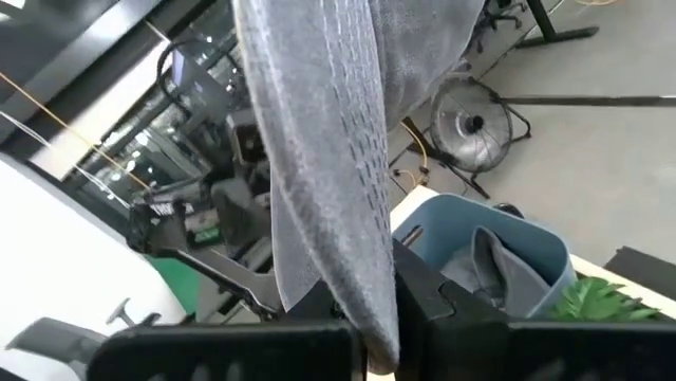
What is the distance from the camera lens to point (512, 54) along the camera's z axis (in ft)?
10.214

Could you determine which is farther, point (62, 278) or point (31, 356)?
point (62, 278)

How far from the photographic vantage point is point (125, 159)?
3.167 meters

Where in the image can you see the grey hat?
(363, 291)

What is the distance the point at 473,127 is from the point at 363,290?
209.1 centimetres

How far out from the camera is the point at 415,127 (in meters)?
2.689

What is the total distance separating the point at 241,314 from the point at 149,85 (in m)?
2.754

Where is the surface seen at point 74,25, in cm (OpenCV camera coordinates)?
(-214.0, -130.3, 268.1)

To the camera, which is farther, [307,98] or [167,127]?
[167,127]

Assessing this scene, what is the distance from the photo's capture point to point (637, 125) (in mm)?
1647

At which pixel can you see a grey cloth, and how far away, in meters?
(491, 264), 0.498 meters

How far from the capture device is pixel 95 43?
9.018ft

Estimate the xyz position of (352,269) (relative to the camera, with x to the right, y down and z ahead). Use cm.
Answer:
(0.1, 1.5, 6.3)

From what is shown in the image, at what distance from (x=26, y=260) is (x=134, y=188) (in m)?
0.962

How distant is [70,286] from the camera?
277.9 cm

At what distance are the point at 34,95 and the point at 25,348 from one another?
191.7 centimetres

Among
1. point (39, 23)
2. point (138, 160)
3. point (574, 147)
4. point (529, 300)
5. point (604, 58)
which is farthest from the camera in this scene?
point (138, 160)

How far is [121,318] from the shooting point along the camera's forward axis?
269.0cm

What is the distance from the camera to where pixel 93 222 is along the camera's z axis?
3.207m
